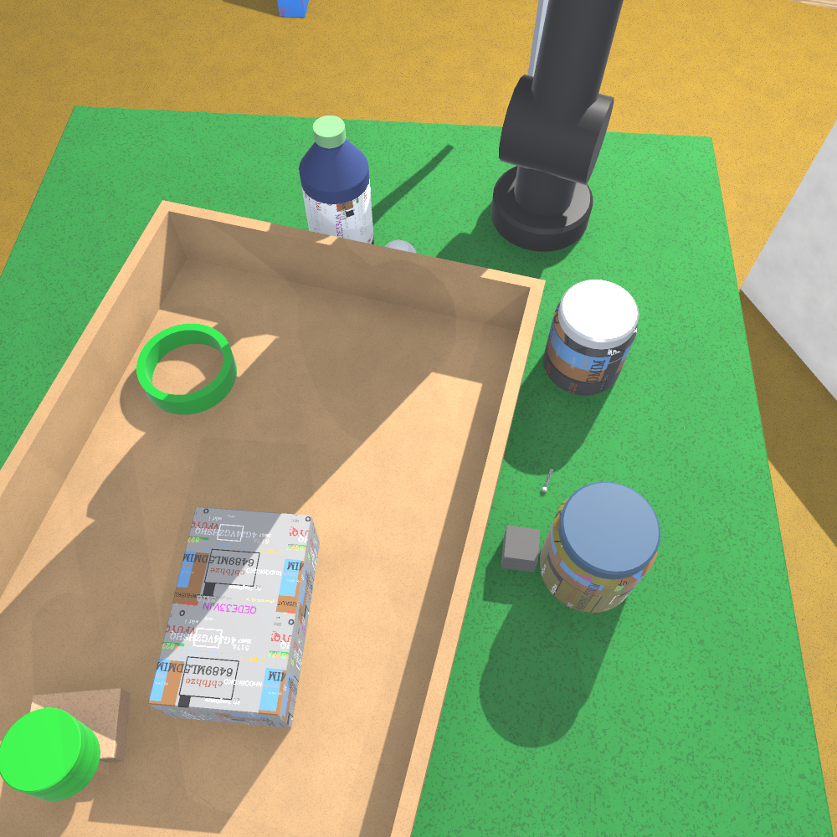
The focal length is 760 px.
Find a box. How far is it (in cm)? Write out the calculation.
Location: (238, 618)
Edges: (172, 606), (306, 626)
Span in the image = sqrt((306 - 172)**2 + (626 - 606)**2) = 135 px
Physical span ~ 10.5 cm
Distance from the camera = focal length * physical span / span in the image = 760 * 10.5 / 135 = 59.1 cm
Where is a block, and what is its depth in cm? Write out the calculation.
Location: (521, 548)
Edges: (518, 569), (523, 527)
Span in the image = sqrt((523 - 518)**2 + (569 - 527)**2) = 42 px
Physical span ~ 3.6 cm
Distance from the camera = focal length * physical span / span in the image = 760 * 3.6 / 42 = 65.1 cm
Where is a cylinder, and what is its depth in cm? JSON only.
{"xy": [48, 755], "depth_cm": 52.4}
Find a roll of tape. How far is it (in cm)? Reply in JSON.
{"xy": [172, 342], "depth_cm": 77.5}
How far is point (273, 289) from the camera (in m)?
0.82
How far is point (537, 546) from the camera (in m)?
0.65
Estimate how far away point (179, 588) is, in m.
0.59
